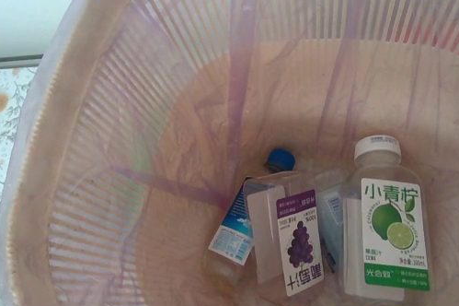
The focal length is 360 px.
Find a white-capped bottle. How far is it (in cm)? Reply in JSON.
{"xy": [385, 276], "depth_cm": 29.1}
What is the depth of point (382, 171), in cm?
31.9
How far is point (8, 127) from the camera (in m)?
0.610
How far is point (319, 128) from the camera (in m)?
0.362
